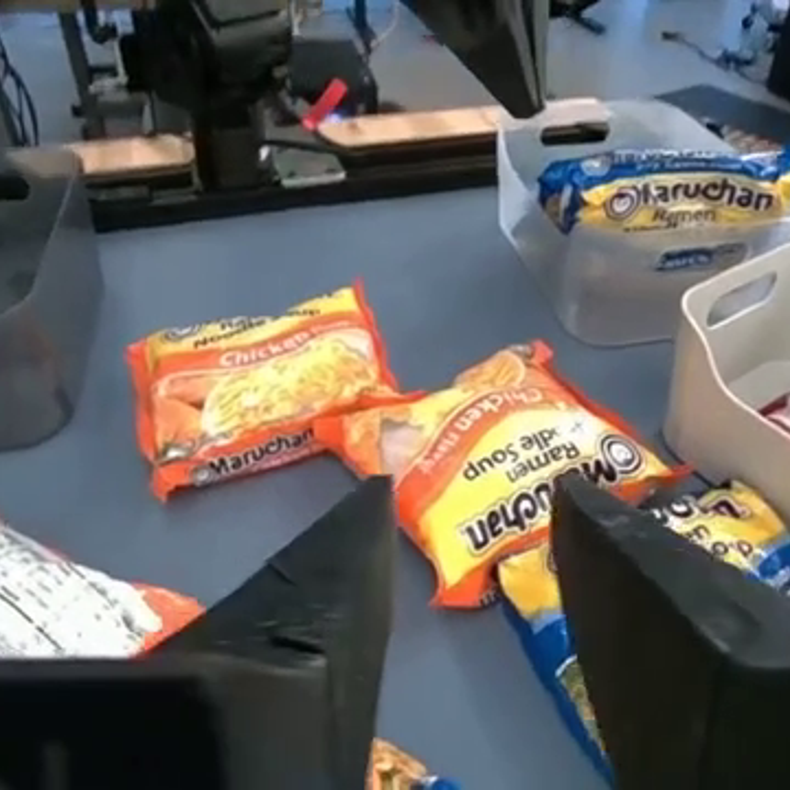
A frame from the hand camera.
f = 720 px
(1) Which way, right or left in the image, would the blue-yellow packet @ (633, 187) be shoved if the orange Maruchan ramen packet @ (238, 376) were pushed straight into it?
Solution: Right.
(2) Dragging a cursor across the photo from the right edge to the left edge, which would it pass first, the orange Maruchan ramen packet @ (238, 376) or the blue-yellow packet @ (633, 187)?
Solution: The blue-yellow packet.
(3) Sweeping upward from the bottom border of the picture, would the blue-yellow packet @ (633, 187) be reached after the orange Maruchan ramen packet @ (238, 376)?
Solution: Yes.
